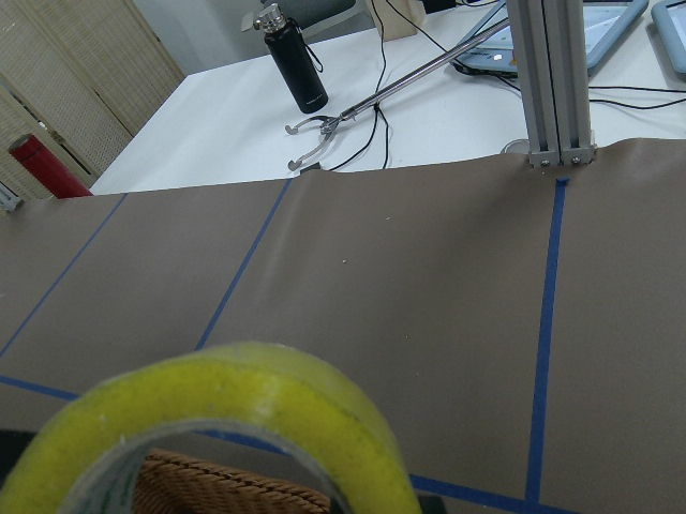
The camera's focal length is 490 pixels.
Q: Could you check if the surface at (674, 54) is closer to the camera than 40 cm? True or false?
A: false
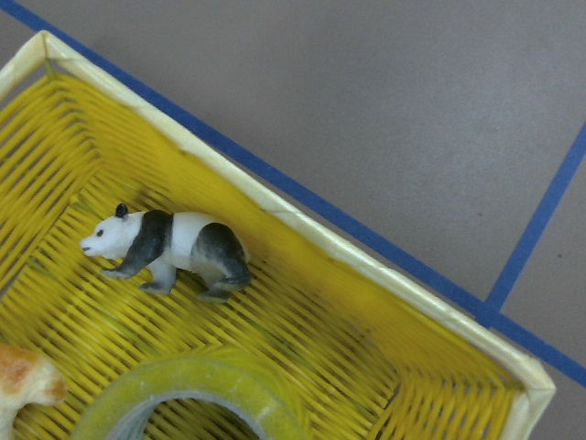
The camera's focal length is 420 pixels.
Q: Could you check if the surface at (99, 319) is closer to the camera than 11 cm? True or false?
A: false
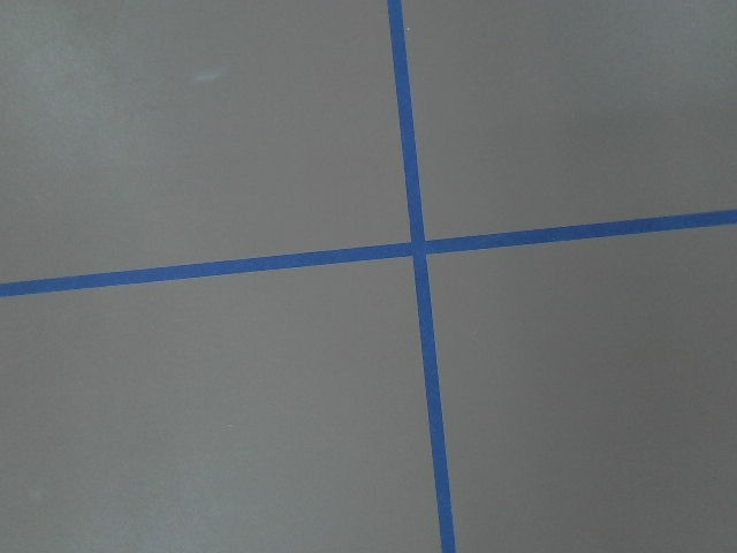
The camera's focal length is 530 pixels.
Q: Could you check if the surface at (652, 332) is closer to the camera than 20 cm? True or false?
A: false
